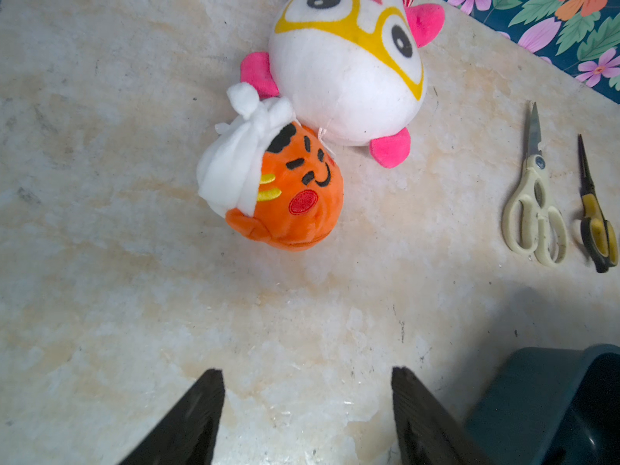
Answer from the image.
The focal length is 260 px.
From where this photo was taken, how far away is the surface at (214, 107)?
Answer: 212 millimetres
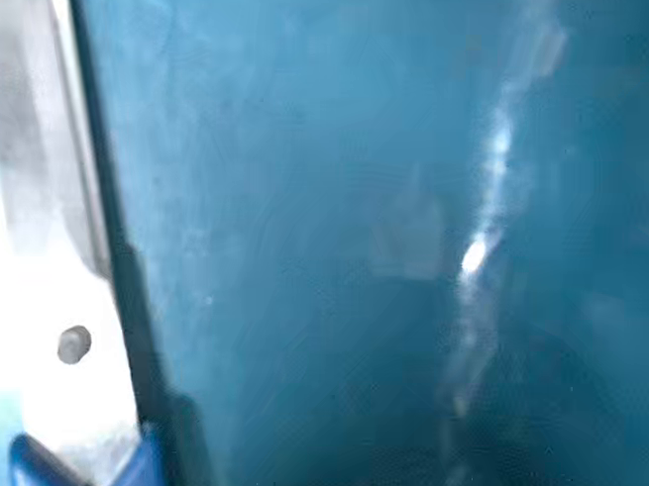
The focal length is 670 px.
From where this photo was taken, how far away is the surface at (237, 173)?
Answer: 94 millimetres
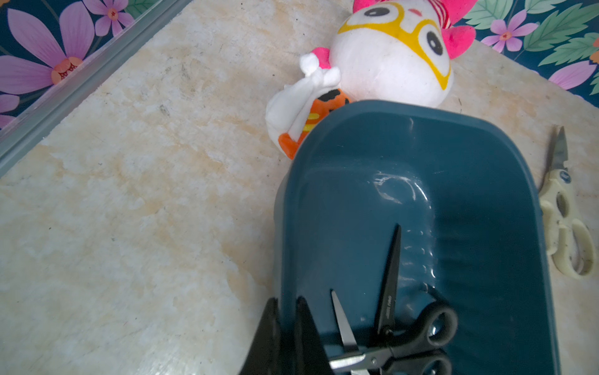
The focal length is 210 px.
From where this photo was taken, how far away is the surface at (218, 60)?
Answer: 239 millimetres
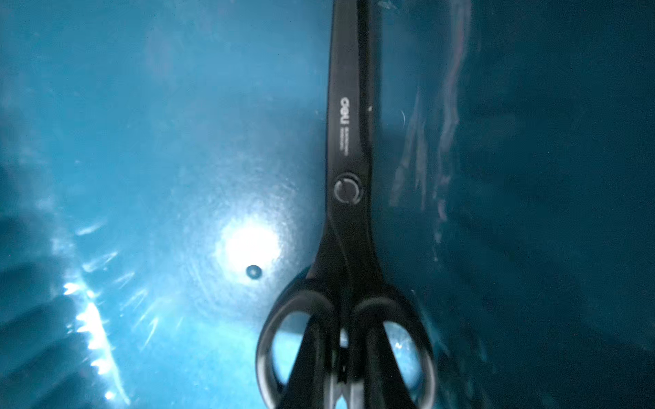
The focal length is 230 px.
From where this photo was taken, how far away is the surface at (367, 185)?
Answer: 80 millimetres
